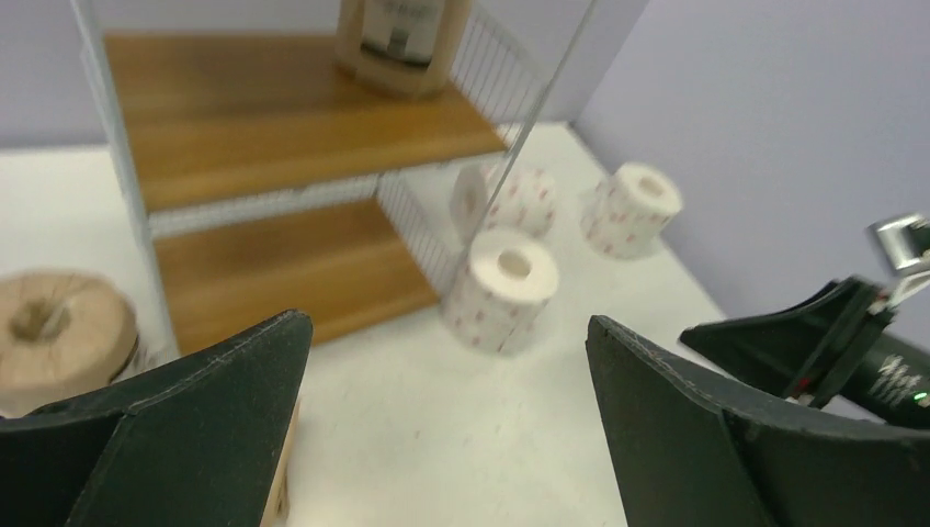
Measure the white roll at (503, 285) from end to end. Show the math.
Physical size ≈ 14.8 cm
Endpoints: (474, 346), (528, 237)
Apparent size = √((528 − 474)² + (346 − 237)²) = 122 px
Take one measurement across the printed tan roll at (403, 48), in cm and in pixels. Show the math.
Physical size ≈ 10.7 cm
Endpoints: (336, 48), (456, 48)
Apparent size = 456 − 336 = 120 px
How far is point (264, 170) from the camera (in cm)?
32.4
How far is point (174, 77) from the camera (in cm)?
35.0
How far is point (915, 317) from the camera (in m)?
0.612
